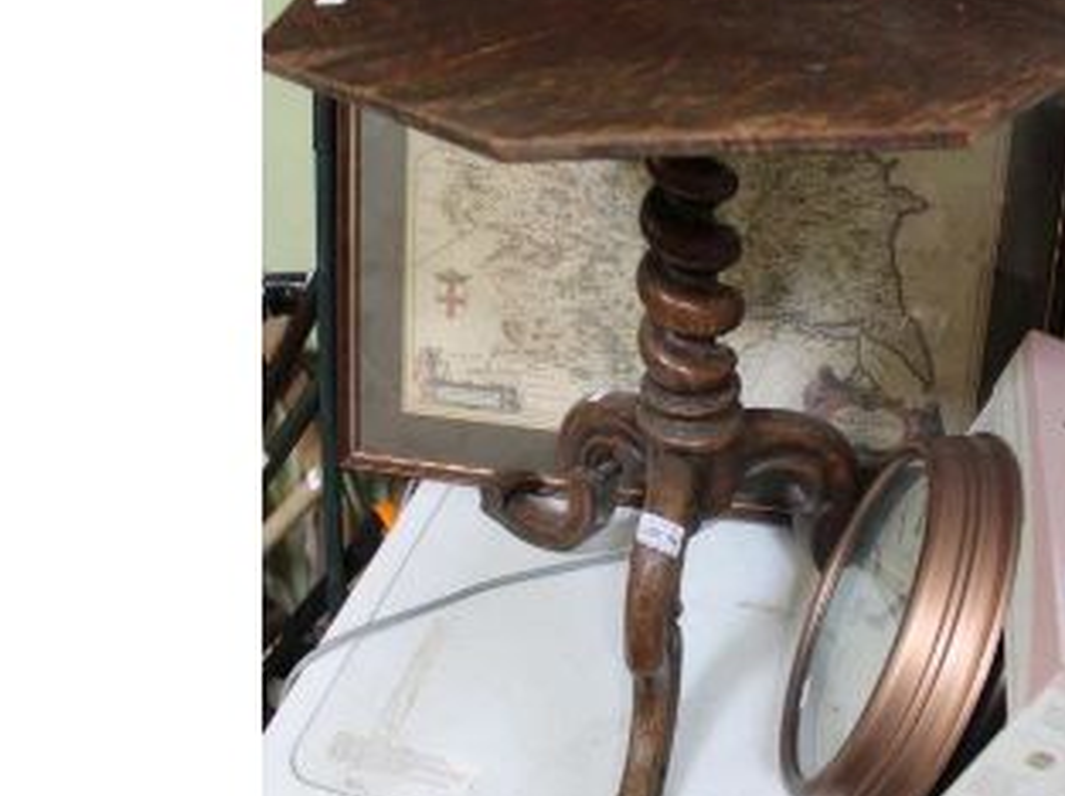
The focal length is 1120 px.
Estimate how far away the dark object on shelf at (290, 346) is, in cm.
132.9
